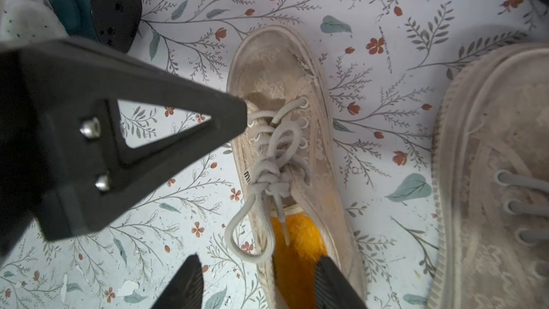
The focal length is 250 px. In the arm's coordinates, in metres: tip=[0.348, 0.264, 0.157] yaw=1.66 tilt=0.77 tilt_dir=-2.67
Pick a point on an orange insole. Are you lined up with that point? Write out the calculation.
Orange insole: pixel (294, 250)
Going straight down, the gripper lands at: (299, 239)
Error right in the image ~ -0.005 m
Error up in the image ~ -0.007 m
Image right, in the arm's axes = (cos(yaw), sin(yaw)) = (cos(1.66), sin(1.66)) = (-0.089, 0.996)
Image up, in the arm's axes = (-sin(yaw), cos(yaw)) = (-0.996, -0.089)
Move = error right * image right + error up * image up = -0.005 * (-0.089, 0.996) + (-0.007) * (-0.996, -0.089) = (0.007, -0.004) m
Target = tip + move = (0.348, 0.264) + (0.007, -0.004) = (0.355, 0.260) m
Distance to move = sqrt(0.007**2 + (-0.004)**2) = 0.008 m
Lined up (within 0.02 m)? 0.008 < 0.02, so yes
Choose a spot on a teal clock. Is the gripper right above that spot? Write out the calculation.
Teal clock: pixel (77, 3)
Going straight down, the gripper lands at: (299, 239)
Error right in the image ~ -0.234 m
Error up in the image ~ 0.216 m
Image right, in the arm's axes = (cos(yaw), sin(yaw)) = (cos(1.66), sin(1.66)) = (-0.089, 0.996)
Image up, in the arm's axes = (-sin(yaw), cos(yaw)) = (-0.996, -0.089)
Move = error right * image right + error up * image up = -0.234 * (-0.089, 0.996) + 0.216 * (-0.996, -0.089) = (-0.194, -0.252) m
Target = tip + move = (0.348, 0.264) + (-0.194, -0.252) = (0.154, 0.012) m
Distance to move = sqrt((-0.194)**2 + (-0.252)**2) = 0.318 m
Lined up (within 0.02 m)? 0.318 >= 0.02, so no
